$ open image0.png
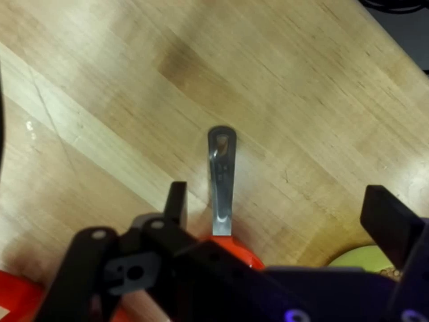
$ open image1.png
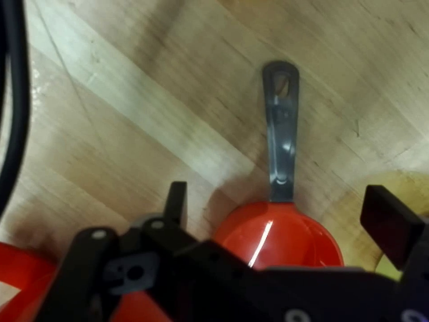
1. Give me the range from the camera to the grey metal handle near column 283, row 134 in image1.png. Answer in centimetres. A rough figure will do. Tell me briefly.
17cm.
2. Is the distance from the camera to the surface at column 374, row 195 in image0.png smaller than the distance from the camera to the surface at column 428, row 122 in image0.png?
yes
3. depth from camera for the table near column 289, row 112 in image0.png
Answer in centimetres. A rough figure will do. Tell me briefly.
Looks like 24cm.
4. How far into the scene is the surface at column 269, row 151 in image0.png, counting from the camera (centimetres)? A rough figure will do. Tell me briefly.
24cm.
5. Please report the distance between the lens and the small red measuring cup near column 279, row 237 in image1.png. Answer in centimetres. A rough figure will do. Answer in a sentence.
I'd say 21cm.
